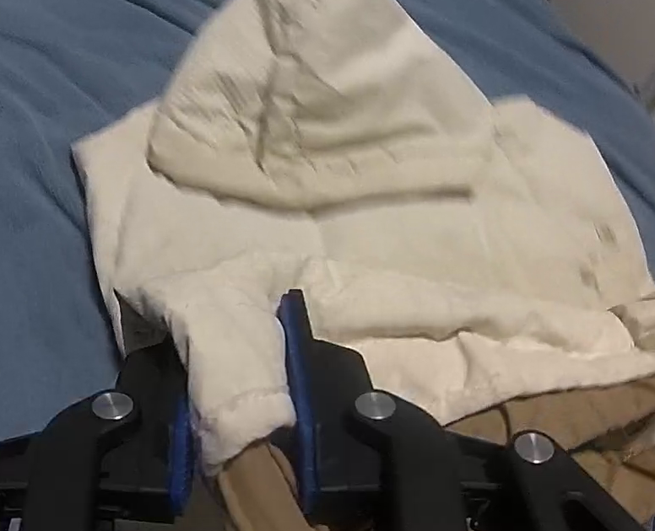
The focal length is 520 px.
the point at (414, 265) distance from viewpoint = 40.4 centimetres
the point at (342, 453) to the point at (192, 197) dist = 30.4 centimetres
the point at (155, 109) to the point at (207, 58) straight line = 6.0 centimetres
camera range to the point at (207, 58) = 37.6 centimetres
